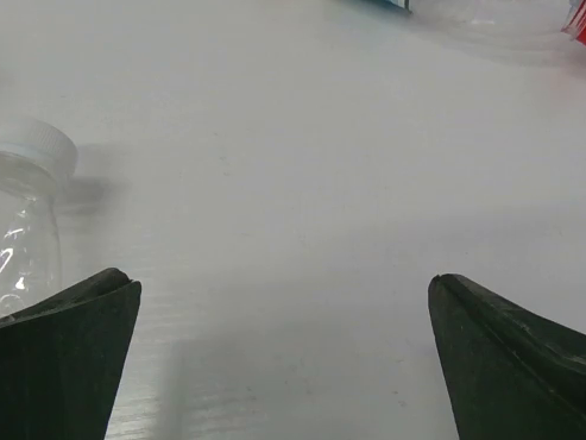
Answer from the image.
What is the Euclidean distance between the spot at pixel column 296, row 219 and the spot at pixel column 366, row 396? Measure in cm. 7.9 centimetres
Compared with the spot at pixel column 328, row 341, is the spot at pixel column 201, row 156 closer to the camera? No
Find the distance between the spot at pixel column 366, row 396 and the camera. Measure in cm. 19.0 centimetres
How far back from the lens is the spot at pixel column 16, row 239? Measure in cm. 19.3 centimetres
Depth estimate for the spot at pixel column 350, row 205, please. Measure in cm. 22.9 centimetres
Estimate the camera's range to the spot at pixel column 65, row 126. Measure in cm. 24.0 centimetres
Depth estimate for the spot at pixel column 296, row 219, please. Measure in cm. 22.4 centimetres
